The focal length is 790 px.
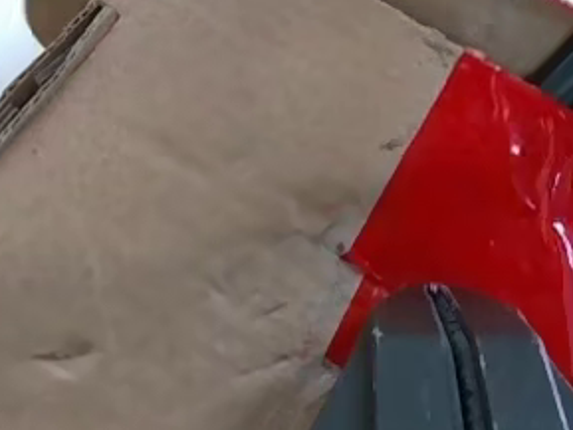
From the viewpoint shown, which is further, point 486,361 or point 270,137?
point 270,137

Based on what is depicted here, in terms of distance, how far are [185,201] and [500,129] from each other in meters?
0.05

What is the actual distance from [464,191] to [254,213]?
0.106ft

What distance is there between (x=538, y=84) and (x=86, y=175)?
87mm

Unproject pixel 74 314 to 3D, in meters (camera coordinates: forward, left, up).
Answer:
(0.099, 0.026, -0.012)

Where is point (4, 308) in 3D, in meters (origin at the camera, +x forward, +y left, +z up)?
(0.098, 0.034, -0.011)

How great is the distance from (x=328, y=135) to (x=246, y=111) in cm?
1.2

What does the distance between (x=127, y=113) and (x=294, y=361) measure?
0.04 meters

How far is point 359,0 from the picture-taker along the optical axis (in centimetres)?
13.0

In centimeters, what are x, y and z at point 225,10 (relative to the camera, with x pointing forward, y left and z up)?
(12.5, 0.9, 3.2)

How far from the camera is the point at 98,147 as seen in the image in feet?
0.36

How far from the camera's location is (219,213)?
0.360ft

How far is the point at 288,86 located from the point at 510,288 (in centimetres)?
4.5

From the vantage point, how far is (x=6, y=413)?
91mm

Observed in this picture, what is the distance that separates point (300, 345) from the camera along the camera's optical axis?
3.94 inches

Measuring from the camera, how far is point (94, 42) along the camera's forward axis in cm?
11.9

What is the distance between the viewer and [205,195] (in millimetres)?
111

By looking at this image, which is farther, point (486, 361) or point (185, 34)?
point (185, 34)

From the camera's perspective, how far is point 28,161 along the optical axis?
108mm

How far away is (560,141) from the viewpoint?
12.6 centimetres
